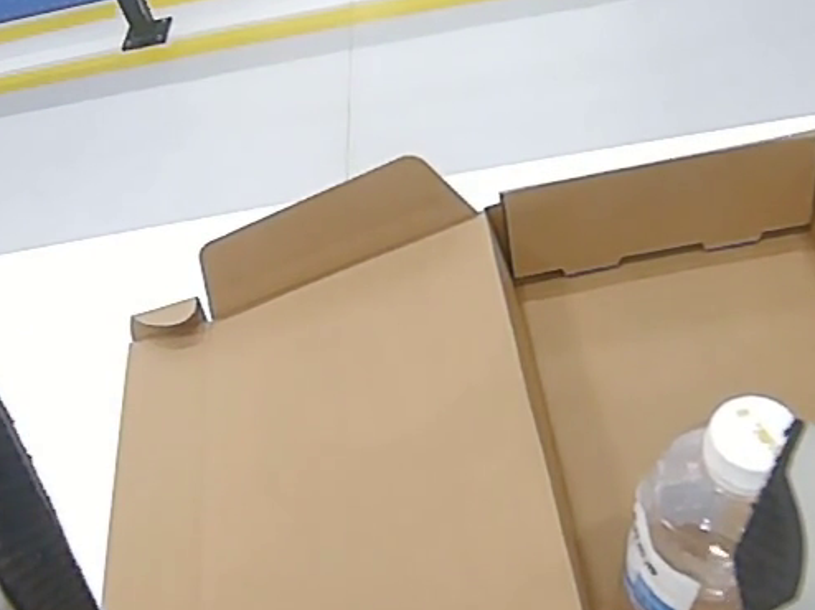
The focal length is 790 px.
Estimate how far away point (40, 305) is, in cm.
61.0
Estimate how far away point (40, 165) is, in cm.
206.1
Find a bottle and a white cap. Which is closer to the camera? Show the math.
Bottle: at (695, 502), depth ≈ 29.4 cm
White cap: at (746, 436), depth ≈ 26.7 cm
Compare the depths: 26.7 < 29.4
Answer: white cap
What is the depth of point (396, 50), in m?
2.096
